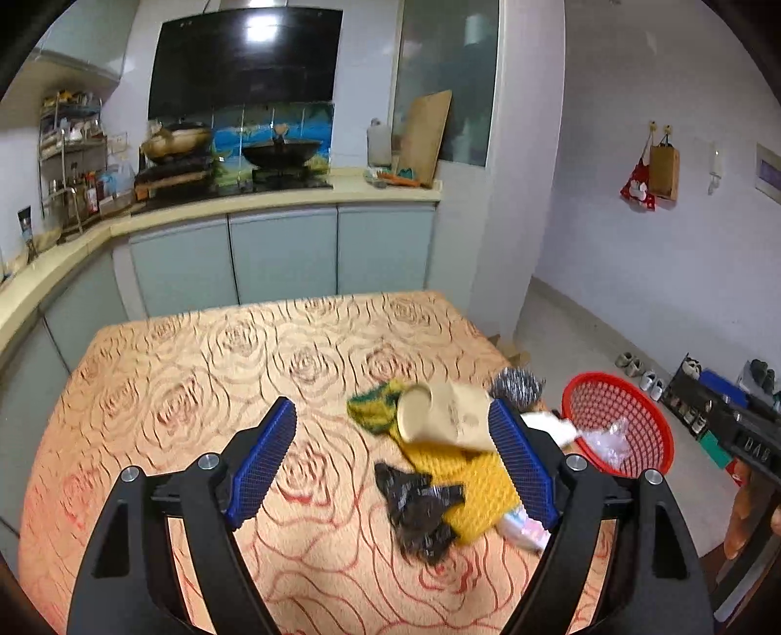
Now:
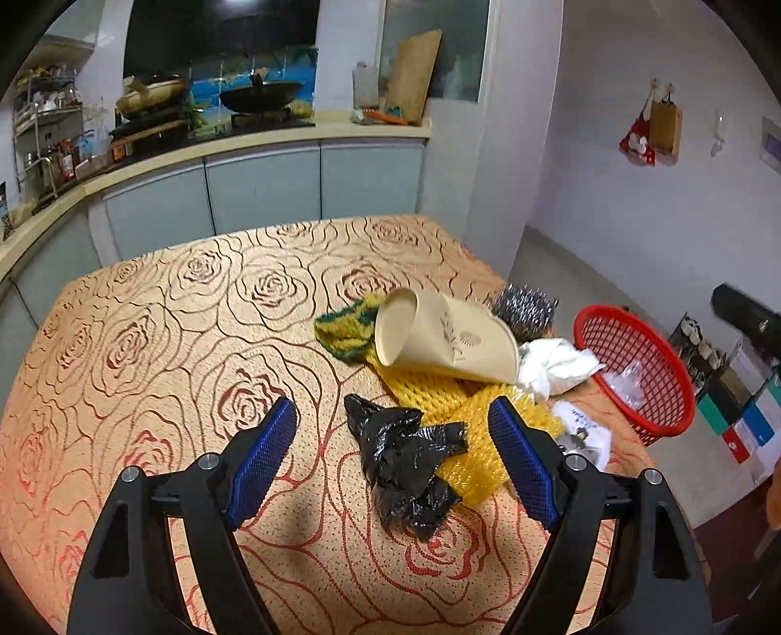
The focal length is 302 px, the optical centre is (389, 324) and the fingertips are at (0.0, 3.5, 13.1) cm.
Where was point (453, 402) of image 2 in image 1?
[456, 466]
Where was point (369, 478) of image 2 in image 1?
[394, 522]
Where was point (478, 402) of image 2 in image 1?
[475, 466]
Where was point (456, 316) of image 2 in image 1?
[460, 402]
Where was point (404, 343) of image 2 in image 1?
[421, 429]
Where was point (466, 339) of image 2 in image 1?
[467, 421]
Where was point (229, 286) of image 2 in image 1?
[267, 360]
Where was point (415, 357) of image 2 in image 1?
[428, 438]
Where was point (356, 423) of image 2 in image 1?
[384, 483]
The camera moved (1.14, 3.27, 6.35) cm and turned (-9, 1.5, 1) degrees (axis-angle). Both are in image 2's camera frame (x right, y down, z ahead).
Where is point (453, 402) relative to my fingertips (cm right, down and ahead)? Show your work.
Match in image 1: (456, 466)
Lens distortion: too large to triangulate
Estimated depth ≈ 19.3 cm
Right of the camera ≈ 4.2 cm
Down from the camera ≈ 5.1 cm
From the fingertips = (right, down, depth) - fingertips = (4.2, 5.1, 19.3) - (0.0, 3.5, 13.1) = (4.2, 1.6, 6.2) cm
Would the fingertips close on that exact spot? no
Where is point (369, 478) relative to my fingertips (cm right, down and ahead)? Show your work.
Match in image 1: (394, 522)
Lens distortion: too large to triangulate
Estimated depth ≈ 15.0 cm
Right of the camera ≈ -1.1 cm
Down from the camera ≈ 8.5 cm
From the fingertips = (right, down, depth) - fingertips = (-1.1, 8.5, 15.0) - (0.0, 3.5, 13.1) = (-1.1, 5.0, 1.9) cm
Would the fingertips close on that exact spot? no
